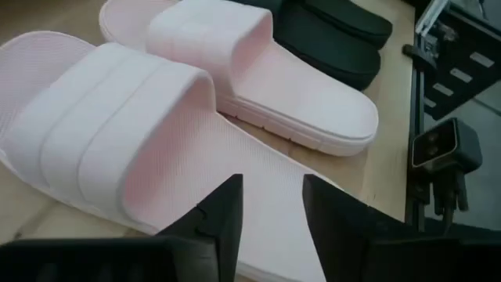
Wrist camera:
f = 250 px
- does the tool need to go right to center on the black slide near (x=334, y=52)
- Yes
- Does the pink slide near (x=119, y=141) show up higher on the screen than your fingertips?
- Yes.
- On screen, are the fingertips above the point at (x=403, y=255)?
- Yes.
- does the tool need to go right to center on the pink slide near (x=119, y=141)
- No
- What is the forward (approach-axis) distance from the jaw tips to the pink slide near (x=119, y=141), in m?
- 0.016 m or so.
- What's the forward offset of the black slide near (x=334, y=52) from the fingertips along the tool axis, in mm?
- Roughly 197 mm ahead of the tips.
